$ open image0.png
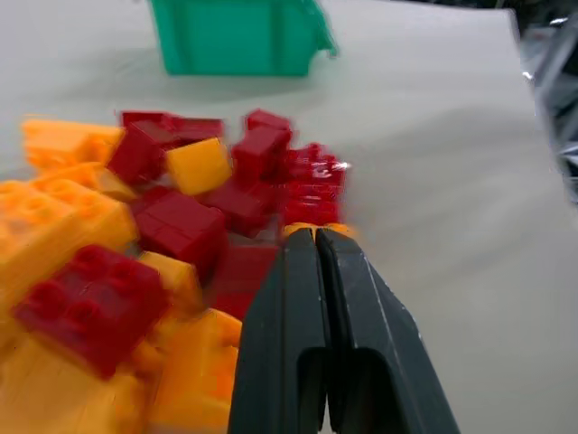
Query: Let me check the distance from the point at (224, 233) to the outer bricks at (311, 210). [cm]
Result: 4.5 cm
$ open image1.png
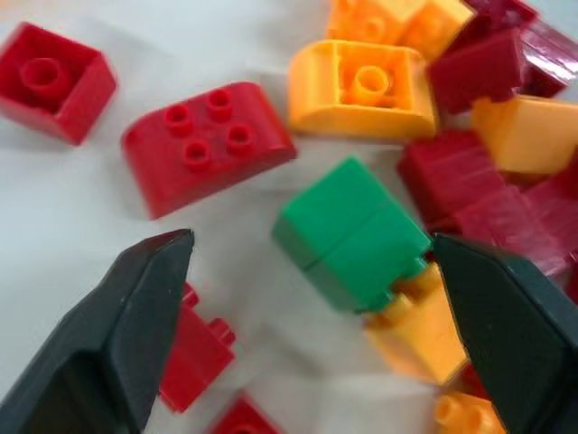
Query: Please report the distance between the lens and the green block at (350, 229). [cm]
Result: 10.6 cm
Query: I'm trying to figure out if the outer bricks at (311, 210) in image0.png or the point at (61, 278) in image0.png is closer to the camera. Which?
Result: The point at (61, 278) in image0.png
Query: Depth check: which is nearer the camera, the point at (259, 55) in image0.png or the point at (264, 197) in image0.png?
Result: The point at (264, 197) in image0.png
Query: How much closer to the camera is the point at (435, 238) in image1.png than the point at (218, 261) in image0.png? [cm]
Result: 7.3 cm
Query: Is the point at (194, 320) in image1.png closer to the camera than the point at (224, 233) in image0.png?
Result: Yes
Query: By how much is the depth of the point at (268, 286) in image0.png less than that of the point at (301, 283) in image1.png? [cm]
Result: 5.3 cm
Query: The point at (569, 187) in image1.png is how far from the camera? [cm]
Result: 12.0 cm
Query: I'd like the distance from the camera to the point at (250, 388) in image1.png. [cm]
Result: 11.2 cm
